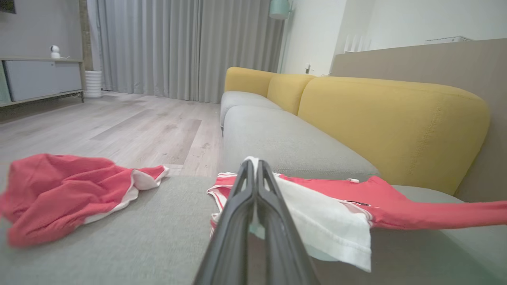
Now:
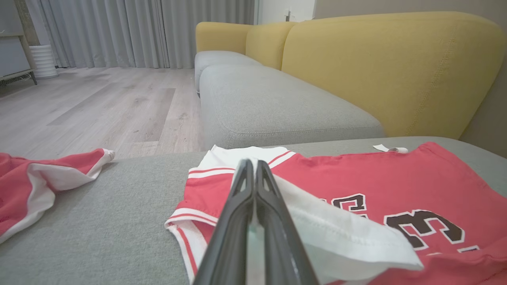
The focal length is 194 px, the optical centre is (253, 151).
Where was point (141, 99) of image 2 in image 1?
[171, 127]
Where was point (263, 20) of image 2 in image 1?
[286, 69]
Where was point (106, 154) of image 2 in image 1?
[165, 170]
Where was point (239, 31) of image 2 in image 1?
[263, 77]
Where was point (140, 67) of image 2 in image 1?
[173, 97]
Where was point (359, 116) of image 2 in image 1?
[359, 164]
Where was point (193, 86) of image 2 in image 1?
[217, 120]
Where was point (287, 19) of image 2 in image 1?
[307, 72]
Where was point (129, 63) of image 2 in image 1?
[164, 94]
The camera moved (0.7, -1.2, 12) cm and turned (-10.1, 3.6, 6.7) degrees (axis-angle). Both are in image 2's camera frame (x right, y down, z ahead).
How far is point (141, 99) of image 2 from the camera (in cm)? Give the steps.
Match in image 1: (171, 127)
Lens distortion: small
With the camera's turn undone = (171, 127) rotated by (10.1, -3.6, -6.7) degrees = (149, 101)
Shift in x = 149 - 141 = 8 px, too small to triangulate
Depth by eye ≈ 165.3 cm
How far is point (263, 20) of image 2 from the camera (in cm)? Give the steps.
Match in image 1: (286, 69)
Lens distortion: small
With the camera's turn undone = (286, 69) rotated by (10.1, -3.6, -6.7) degrees = (263, 23)
Shift in y = 23 - 20 = 3 px, too small to triangulate
Depth by eye ≈ 263.9 cm
